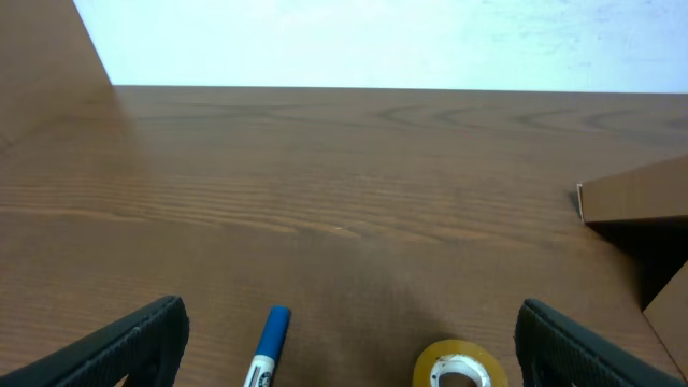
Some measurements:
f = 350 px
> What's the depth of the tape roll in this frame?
0.219 meters.
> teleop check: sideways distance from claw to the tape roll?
0.070 meters to the right.
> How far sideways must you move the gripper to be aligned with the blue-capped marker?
0.052 meters to the left.
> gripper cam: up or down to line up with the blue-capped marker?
Down.
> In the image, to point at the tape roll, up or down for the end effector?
Down.
